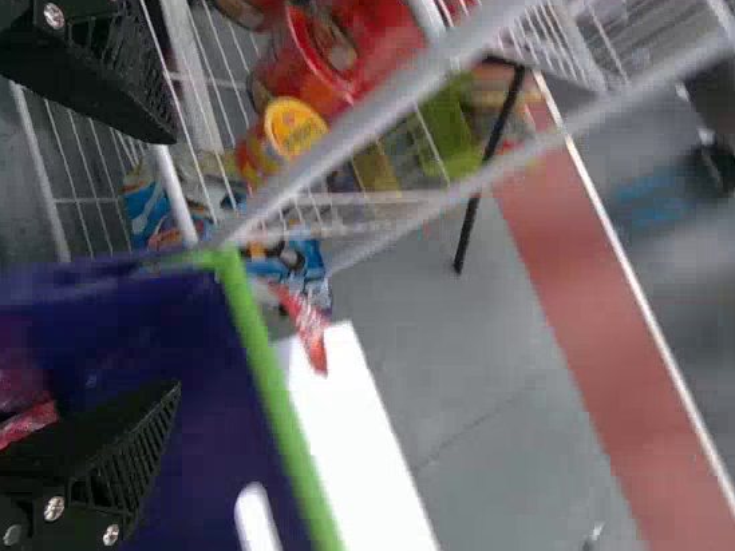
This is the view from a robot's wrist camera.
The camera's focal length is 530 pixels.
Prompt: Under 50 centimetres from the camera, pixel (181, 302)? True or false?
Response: true

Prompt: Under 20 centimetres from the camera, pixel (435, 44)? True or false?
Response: false

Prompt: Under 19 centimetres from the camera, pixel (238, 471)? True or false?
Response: false

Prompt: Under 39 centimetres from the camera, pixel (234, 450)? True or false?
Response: true

